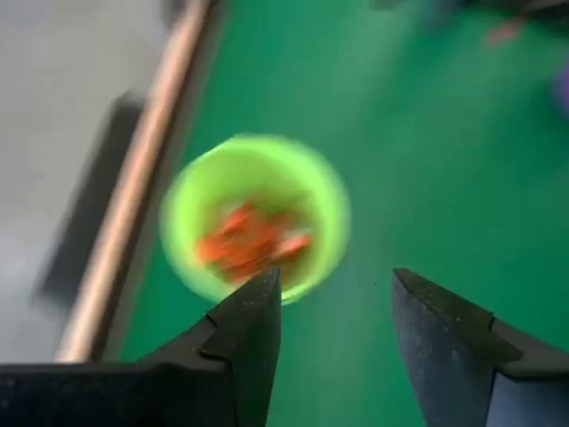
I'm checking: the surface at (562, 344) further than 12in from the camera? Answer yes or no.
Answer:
Yes.
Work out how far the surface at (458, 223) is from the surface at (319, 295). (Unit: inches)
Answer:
Approx. 7.9in.
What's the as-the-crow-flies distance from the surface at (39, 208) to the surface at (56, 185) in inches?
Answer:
Approx. 3.4in.
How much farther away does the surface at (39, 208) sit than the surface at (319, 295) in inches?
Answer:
Approx. 32.5in.
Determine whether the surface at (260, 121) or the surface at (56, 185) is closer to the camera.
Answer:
The surface at (260, 121).
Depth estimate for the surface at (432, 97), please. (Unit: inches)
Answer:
Approx. 20.4in.
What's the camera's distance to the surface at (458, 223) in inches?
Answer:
Approx. 18.5in.
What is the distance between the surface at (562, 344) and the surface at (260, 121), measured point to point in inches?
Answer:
Approx. 18.0in.
